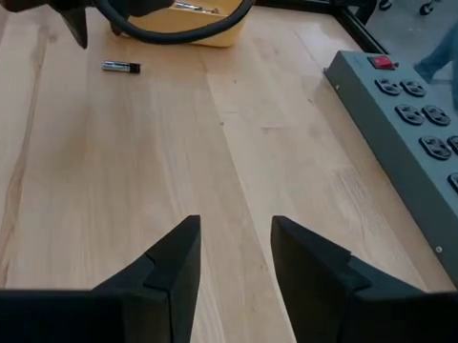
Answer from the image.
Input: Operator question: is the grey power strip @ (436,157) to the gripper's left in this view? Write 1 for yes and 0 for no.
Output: 0
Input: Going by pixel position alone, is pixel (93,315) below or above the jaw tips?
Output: below
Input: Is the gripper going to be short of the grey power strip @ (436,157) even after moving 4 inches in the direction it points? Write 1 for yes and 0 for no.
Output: 1
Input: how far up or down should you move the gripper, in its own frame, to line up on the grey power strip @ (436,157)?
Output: down by 1.5 inches
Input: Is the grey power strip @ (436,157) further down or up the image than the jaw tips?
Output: up
